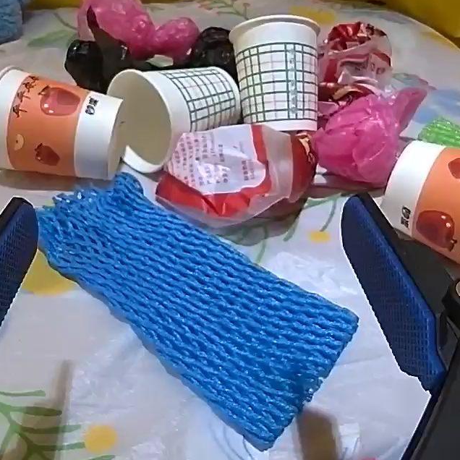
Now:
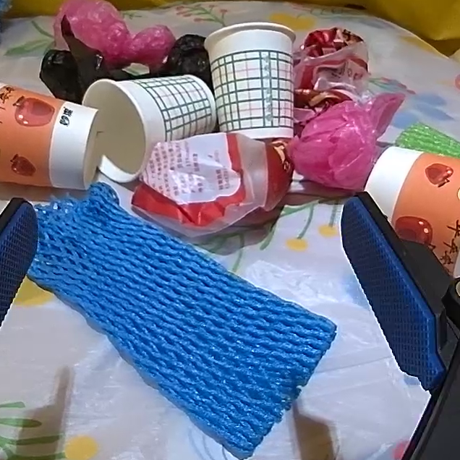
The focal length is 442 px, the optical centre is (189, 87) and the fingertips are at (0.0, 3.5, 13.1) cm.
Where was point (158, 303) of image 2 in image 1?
[182, 293]
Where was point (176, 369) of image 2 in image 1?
[199, 359]
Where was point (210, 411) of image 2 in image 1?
[232, 402]
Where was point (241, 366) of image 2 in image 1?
[263, 356]
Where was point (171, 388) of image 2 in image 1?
[194, 378]
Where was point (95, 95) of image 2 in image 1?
[121, 85]
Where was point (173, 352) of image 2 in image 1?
[197, 342]
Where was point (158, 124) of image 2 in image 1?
[184, 115]
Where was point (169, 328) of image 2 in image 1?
[193, 318]
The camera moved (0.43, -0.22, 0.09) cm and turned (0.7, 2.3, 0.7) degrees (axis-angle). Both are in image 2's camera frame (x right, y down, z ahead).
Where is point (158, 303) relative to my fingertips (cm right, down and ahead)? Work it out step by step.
In image 1: (182, 293)
Lens distortion: too large to triangulate
Depth by eye ≈ 18.1 cm
Right of the camera ≈ -1.4 cm
Down from the camera ≈ 9.7 cm
From the fingertips = (right, down, depth) − fingertips = (-1.4, 9.7, 18.1) − (0.0, 3.5, 13.1) = (-1.4, 6.2, 5.0) cm
If I closed now, would that point be between the fingertips? no
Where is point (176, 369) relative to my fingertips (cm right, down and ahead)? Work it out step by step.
In image 1: (199, 359)
Lens distortion: too large to triangulate
Depth by eye ≈ 15.0 cm
Right of the camera ≈ -0.5 cm
Down from the camera ≈ 11.3 cm
From the fingertips = (right, down, depth) − fingertips = (-0.5, 11.3, 15.0) − (0.0, 3.5, 13.1) = (-0.5, 7.8, 1.9) cm
If I closed now, would that point be between the fingertips? no
